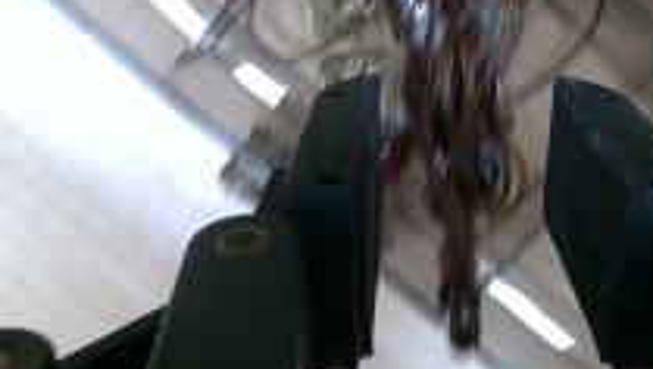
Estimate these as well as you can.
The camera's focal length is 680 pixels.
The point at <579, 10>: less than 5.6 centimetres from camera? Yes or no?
No.
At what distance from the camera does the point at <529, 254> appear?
Around 15.1 centimetres.
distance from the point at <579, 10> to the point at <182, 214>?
Around 9.6 centimetres.
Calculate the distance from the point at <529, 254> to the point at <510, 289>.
Around 0.9 centimetres.
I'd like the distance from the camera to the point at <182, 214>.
Around 15.7 centimetres.
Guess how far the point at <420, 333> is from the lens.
Around 16.0 centimetres.
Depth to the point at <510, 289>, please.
Around 15.4 centimetres.
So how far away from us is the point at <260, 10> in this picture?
Around 14.0 centimetres.
